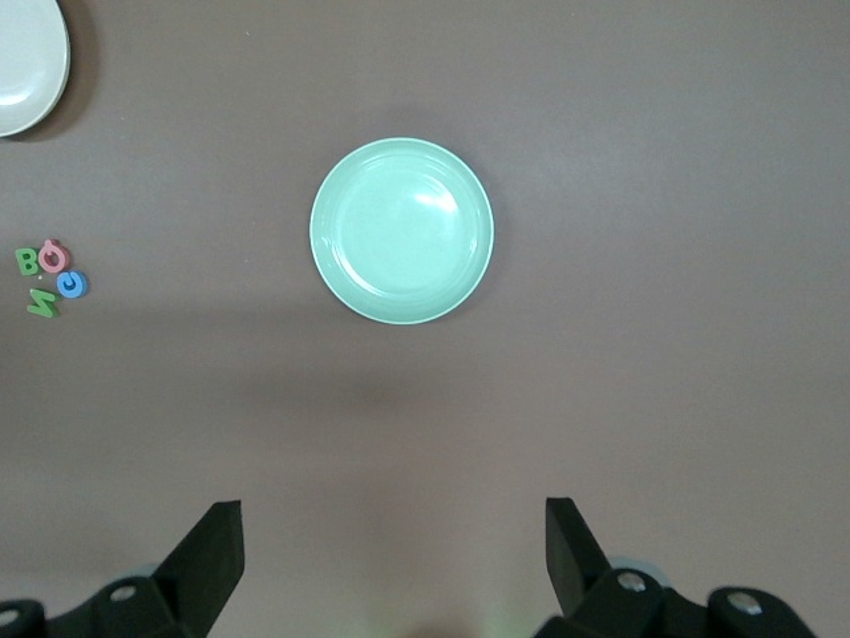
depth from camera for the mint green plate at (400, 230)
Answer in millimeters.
572 mm.
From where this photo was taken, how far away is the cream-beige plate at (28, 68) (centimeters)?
55.9 cm.
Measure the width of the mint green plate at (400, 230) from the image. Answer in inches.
7.8 in.
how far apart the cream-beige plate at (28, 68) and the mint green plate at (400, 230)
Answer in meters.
0.443 m.
